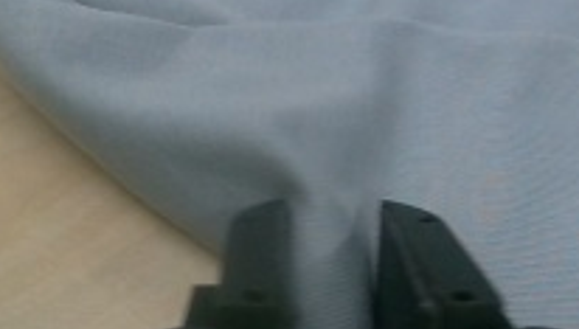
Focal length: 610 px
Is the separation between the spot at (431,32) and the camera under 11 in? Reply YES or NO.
YES
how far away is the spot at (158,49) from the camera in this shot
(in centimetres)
11.5
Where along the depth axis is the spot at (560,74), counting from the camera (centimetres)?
12.8
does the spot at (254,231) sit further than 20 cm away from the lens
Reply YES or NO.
NO
